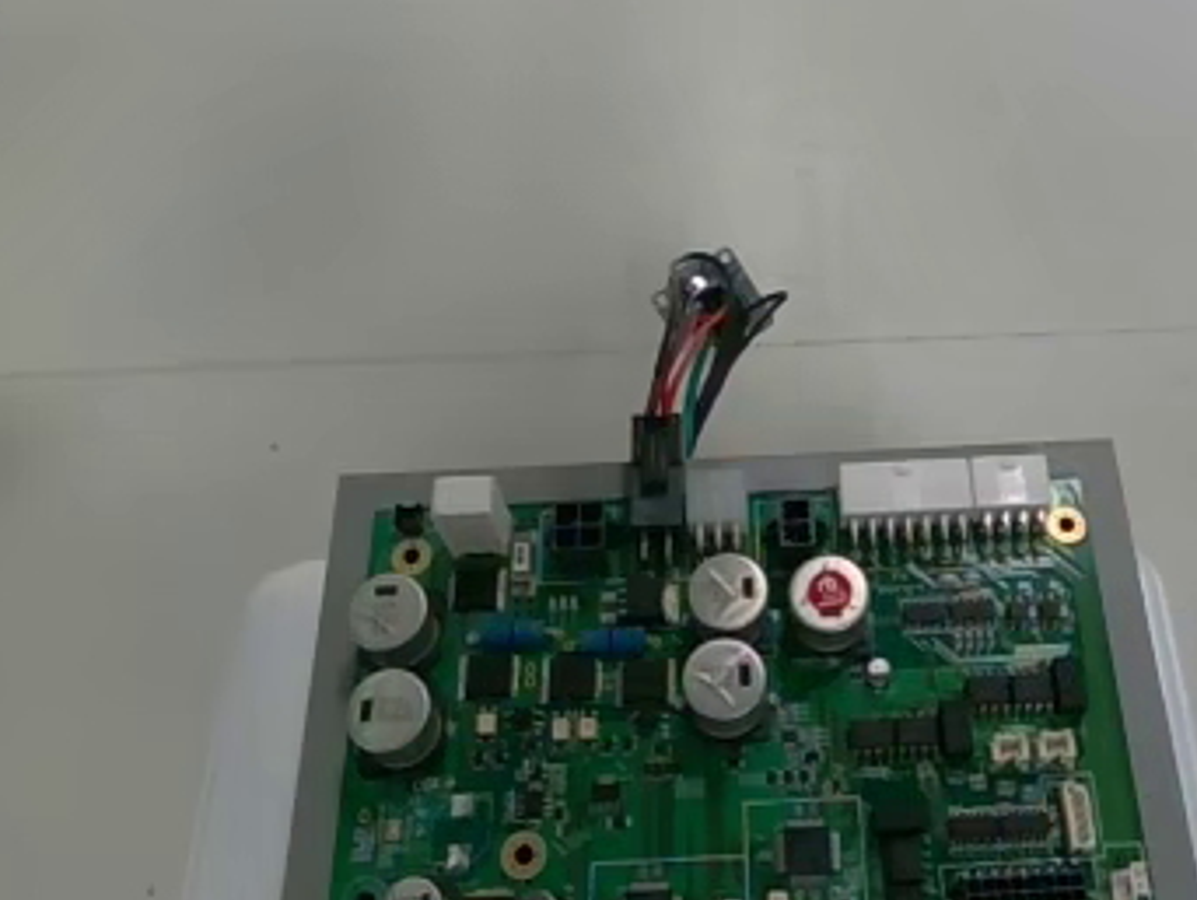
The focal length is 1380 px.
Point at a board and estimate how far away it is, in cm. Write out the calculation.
Pixel: (936, 866)
Opposite edges: (334, 847), (1138, 814)
Size in pixels = √((1138 - 334)² + (847 - 814)²) = 805 px
Actual size ≈ 17.2 cm
Distance = focal length × actual size / size in pixels = 1380 × 17.2 / 805 = 29.5 cm
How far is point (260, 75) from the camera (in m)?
0.63
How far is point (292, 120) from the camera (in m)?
0.62
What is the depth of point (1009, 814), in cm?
29.2
